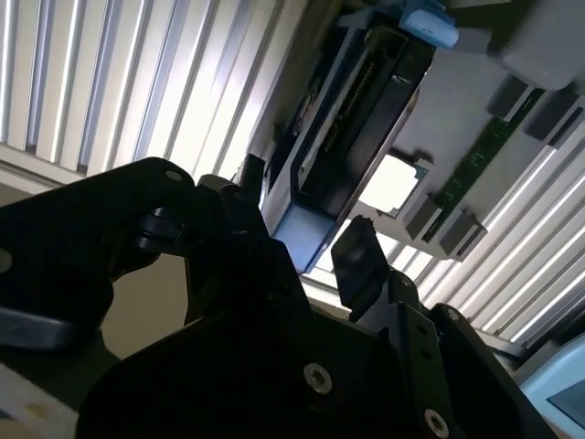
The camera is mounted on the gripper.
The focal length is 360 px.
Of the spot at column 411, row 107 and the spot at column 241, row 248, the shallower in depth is the spot at column 241, row 248.
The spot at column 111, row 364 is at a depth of 6.1cm.
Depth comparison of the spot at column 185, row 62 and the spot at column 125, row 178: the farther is the spot at column 185, row 62.
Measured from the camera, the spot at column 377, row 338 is 8.7cm away.
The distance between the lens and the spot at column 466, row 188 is 27.0cm.
